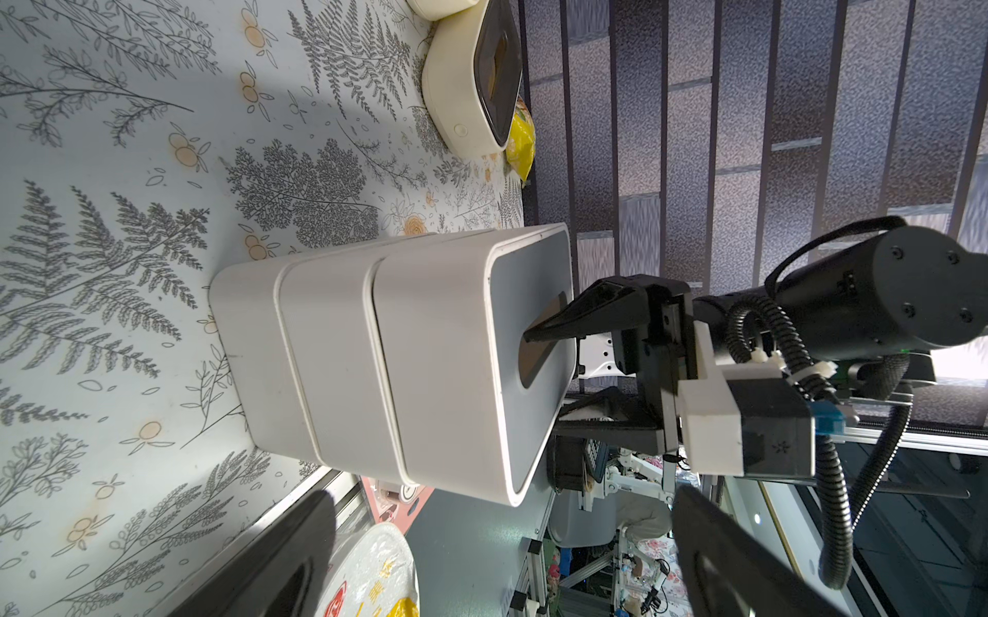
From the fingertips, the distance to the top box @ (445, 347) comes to 6.9 centimetres.
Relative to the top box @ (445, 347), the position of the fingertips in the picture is lower.
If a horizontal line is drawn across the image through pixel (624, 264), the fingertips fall below it.
